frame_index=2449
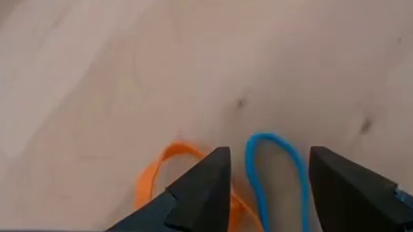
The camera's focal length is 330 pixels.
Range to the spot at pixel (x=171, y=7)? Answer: 141 millimeters.
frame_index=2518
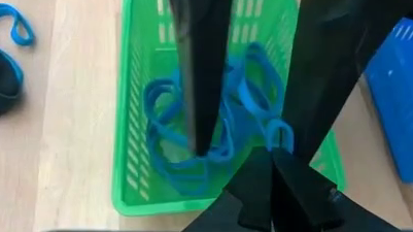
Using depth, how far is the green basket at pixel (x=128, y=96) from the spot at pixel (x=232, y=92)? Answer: 69 millimeters.
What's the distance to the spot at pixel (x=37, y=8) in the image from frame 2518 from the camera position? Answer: 275 millimeters.
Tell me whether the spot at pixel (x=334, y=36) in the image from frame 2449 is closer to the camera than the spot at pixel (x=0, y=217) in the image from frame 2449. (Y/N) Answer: Y.
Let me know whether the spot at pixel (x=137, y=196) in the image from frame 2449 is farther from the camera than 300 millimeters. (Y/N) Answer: N.
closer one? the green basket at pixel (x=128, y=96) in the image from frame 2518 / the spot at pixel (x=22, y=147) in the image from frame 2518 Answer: The green basket at pixel (x=128, y=96) in the image from frame 2518.
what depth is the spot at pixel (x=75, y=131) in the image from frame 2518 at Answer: 228 millimeters.
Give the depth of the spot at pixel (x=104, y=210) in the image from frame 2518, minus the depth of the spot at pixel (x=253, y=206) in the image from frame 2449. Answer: 75 millimeters.
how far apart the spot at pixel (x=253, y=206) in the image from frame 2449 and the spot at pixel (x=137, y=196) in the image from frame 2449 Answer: 47 millimeters.
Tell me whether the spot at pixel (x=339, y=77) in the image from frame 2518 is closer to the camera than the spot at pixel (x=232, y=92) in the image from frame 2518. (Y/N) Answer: Y.
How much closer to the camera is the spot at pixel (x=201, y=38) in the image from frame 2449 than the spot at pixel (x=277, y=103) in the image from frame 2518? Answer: 97 millimeters.
